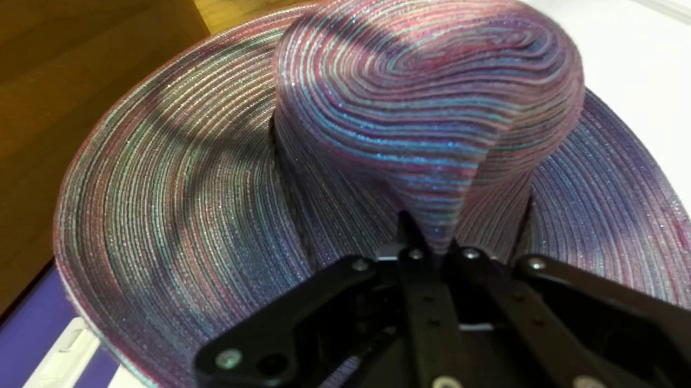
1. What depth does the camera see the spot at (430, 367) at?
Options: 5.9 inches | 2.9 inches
2.9 inches
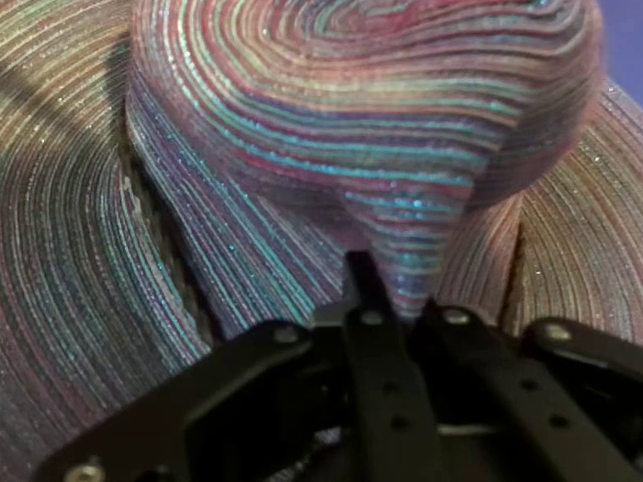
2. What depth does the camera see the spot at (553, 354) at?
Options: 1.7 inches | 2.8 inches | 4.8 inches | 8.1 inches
4.8 inches
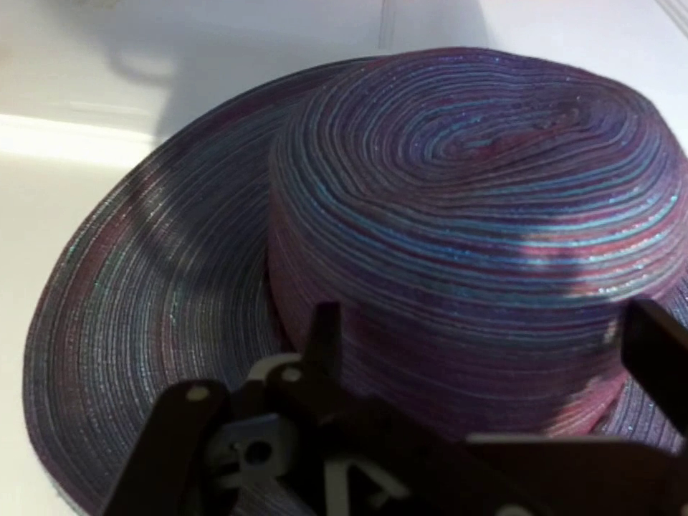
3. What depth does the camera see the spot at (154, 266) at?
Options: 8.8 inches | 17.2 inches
8.8 inches
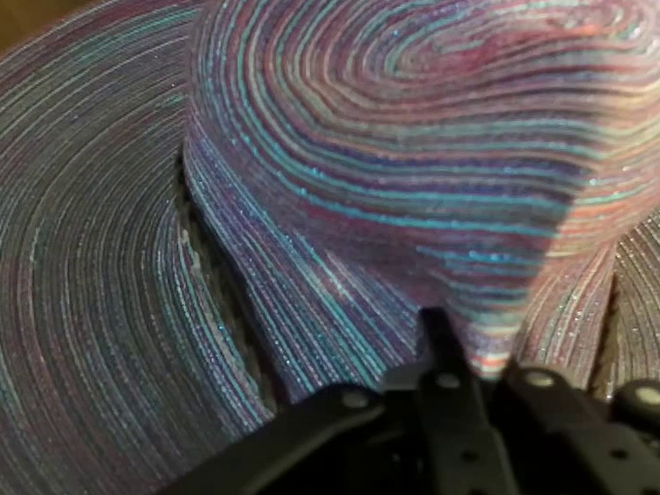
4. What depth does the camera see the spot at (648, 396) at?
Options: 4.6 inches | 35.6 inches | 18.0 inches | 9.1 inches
4.6 inches
